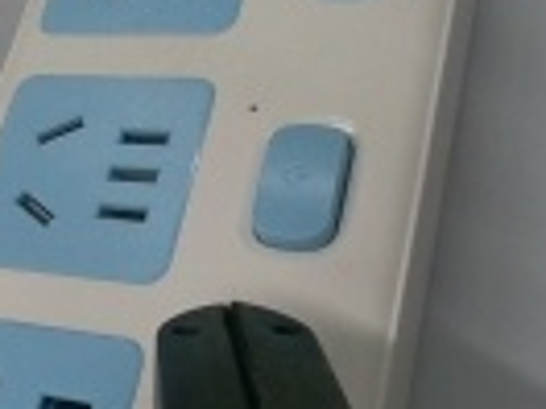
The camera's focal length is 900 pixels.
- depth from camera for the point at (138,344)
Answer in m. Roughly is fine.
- approx. 0.12m
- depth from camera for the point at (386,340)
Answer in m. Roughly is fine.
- approx. 0.11m
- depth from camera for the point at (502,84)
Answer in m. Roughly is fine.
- approx. 0.16m
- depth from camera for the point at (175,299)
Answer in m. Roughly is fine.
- approx. 0.12m
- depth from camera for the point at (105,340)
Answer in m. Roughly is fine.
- approx. 0.12m
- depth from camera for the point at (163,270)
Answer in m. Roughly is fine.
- approx. 0.12m
